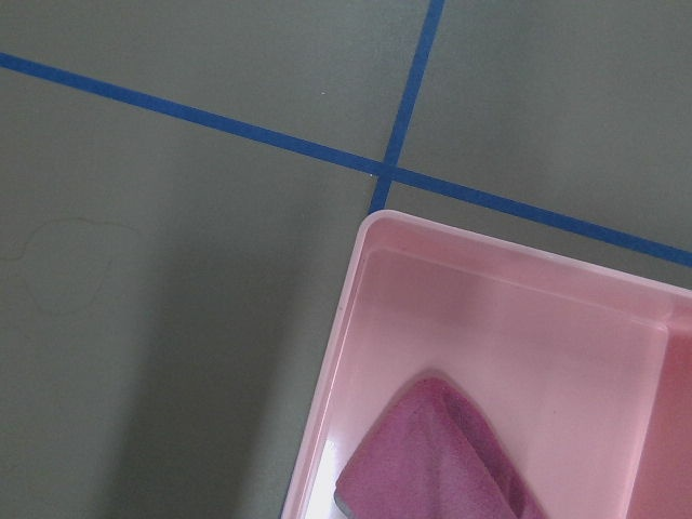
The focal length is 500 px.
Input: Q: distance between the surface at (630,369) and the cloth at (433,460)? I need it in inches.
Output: 6.1 in.
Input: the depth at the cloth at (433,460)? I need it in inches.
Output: 12.8 in.
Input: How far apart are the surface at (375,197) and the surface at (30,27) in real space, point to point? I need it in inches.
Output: 10.9 in.
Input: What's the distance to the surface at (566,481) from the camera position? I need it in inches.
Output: 13.6 in.
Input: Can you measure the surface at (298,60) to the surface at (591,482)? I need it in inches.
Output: 14.3 in.
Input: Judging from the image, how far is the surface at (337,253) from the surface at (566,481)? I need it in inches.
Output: 8.8 in.
